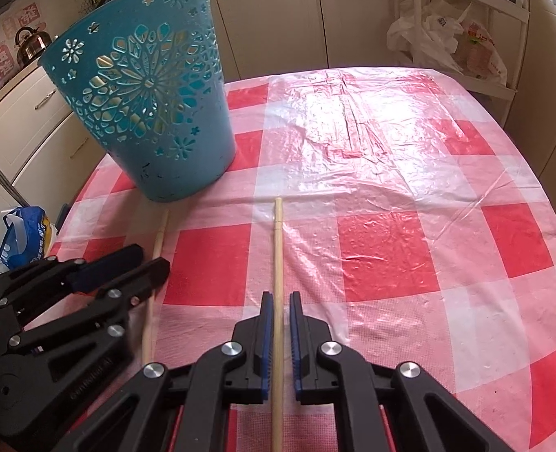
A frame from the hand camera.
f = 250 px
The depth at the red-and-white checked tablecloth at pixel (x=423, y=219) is 14.2 centimeters.
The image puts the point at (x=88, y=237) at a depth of 19.4 centimeters.
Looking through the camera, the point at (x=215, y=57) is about 14.5 centimeters away.
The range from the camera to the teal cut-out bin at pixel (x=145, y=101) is 12.1 centimeters.
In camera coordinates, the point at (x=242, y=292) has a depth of 13.8 centimeters.
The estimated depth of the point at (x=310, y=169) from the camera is 18.6 centimeters.
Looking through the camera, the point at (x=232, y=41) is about 78.8 centimeters away.
